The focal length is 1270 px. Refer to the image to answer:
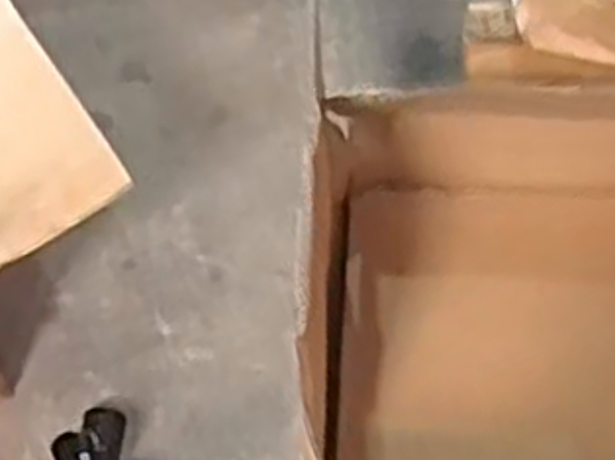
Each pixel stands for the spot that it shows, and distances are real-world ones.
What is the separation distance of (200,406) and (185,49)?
1.185 feet

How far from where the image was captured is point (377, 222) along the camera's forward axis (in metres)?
0.980

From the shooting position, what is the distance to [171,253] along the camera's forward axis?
3.322 ft

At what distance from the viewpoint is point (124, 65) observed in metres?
1.140

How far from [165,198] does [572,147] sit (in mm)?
332

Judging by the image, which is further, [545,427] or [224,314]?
[224,314]

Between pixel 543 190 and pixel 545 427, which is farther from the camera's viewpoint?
pixel 543 190

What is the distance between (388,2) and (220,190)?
261 mm

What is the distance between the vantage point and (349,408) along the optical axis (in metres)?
0.861

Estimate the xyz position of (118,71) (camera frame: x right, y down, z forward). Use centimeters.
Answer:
(-16.5, -13.8, 113.3)

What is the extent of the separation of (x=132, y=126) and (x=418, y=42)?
262 mm

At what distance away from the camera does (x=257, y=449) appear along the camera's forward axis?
90.1 centimetres

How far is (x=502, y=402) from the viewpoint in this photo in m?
0.843

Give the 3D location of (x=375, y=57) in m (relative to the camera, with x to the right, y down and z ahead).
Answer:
(0.060, -0.152, 1.134)

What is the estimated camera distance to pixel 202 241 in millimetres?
1017

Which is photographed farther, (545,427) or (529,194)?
(529,194)

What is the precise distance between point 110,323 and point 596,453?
15.06 inches

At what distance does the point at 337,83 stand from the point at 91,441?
40.3 centimetres

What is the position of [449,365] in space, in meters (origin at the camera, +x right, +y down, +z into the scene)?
(0.098, 0.093, 0.865)

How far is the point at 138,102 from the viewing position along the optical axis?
3.639 ft

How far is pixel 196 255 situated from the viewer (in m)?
1.010
